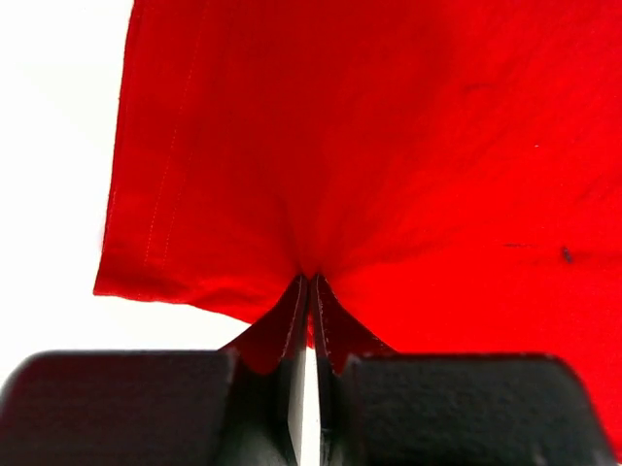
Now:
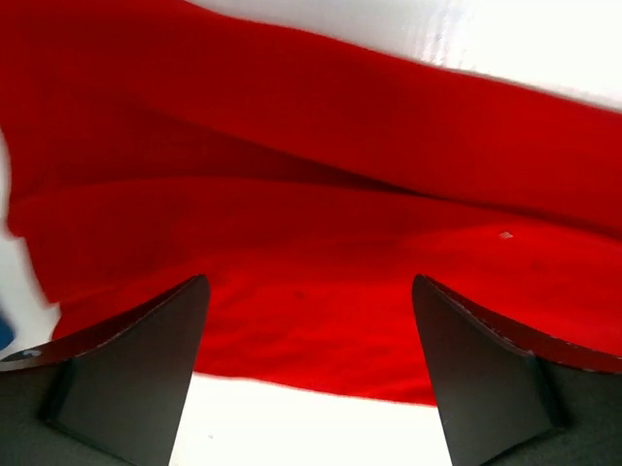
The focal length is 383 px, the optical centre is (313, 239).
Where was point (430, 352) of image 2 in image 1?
on the gripper
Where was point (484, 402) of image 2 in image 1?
on the gripper
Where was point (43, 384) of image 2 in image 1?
on the gripper
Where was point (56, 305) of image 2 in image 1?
out of view
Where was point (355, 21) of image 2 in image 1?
out of view
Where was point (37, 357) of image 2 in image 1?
on the gripper
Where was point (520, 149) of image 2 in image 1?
out of view
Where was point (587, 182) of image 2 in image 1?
out of view
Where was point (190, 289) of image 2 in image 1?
on the gripper
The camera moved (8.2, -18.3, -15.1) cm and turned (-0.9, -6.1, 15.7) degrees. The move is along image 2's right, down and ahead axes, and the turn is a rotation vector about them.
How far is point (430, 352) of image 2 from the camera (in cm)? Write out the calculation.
Match in image 1: it moves with the camera, so can't triangulate
Depth ≈ 12.9 cm
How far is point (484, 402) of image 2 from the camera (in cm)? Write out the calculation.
Match in image 1: it moves with the camera, so can't triangulate
Depth ≈ 8.8 cm
